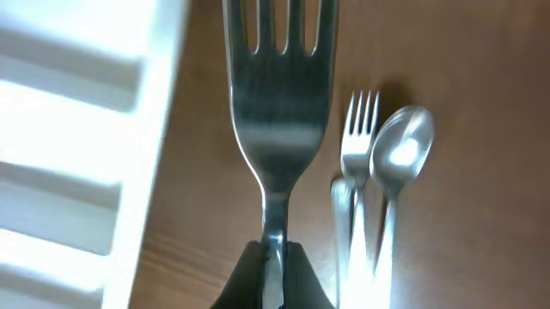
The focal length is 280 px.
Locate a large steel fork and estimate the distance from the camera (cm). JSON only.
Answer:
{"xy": [279, 102], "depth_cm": 8.2}

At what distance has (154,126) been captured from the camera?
22.3 centimetres

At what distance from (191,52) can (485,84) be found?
22.0cm

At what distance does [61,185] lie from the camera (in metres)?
0.24

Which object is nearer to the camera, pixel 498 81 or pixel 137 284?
pixel 498 81

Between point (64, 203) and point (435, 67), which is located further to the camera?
point (64, 203)

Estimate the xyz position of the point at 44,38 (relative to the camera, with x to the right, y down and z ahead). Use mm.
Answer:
(-184, -93, 223)

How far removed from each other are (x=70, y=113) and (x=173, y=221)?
0.12 m

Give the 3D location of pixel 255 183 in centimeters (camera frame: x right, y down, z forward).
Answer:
(-1.3, 2.4, 22.4)

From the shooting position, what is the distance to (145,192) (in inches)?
9.17

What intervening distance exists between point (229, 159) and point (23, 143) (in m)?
0.18

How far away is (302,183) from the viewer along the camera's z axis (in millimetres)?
221

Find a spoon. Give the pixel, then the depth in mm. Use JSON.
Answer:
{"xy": [400, 150], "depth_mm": 208}

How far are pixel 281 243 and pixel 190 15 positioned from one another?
19.2 centimetres

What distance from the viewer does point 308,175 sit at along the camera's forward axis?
0.722ft

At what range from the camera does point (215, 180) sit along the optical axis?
0.742 ft

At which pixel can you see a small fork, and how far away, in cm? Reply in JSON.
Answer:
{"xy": [359, 147], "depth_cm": 21.3}

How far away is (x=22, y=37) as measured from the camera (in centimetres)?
22.3

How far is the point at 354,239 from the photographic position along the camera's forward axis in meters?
0.23
